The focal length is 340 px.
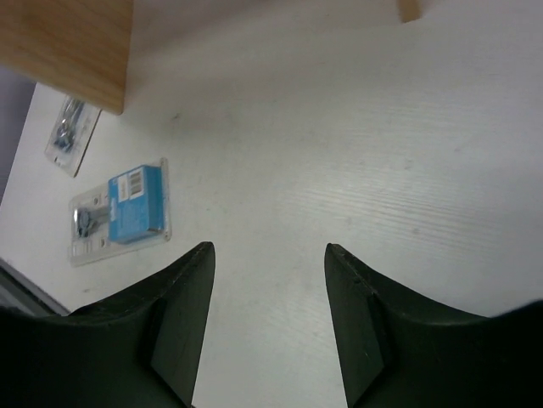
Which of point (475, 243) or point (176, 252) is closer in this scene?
point (475, 243)

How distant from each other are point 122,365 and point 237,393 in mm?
285

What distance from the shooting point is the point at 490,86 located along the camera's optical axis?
24.3cm

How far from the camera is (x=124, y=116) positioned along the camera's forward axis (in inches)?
18.10

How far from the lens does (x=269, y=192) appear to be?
0.323 metres

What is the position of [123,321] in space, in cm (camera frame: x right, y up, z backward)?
(-2.7, -2.2, -6.2)

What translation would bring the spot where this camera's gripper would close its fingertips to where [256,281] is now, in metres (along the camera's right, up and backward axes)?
(-0.009, -0.055, -0.165)

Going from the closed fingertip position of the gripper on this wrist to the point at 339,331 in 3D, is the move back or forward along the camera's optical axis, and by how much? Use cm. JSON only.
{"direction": "back", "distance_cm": 3.6}

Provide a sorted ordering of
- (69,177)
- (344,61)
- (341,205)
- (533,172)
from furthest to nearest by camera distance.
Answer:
(69,177) → (344,61) → (341,205) → (533,172)

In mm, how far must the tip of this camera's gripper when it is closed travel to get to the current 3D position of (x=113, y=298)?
75

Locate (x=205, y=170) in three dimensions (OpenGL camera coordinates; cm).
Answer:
(-7.0, 3.6, -36.8)

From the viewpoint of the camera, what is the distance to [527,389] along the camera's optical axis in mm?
35

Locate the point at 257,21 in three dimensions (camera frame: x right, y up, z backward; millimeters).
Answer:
(-14, 199, -366)

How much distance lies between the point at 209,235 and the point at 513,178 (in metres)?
0.267

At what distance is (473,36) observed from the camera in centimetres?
25.4

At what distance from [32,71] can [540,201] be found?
0.491 m

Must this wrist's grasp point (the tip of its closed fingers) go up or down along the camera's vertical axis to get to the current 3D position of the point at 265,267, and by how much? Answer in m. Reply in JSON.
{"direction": "down", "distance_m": 0.041}

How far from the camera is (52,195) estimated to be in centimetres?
52.1

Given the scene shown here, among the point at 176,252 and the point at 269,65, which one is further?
the point at 176,252

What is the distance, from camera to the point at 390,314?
2.66 inches

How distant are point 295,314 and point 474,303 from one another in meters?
0.137

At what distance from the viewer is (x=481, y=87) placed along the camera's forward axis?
245 millimetres

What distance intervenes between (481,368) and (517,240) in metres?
0.226

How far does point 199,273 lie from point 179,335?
0.029 m

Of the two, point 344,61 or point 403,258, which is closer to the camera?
point 403,258

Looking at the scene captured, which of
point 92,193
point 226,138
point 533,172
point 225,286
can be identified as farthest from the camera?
point 92,193

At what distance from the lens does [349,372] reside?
10.0 centimetres
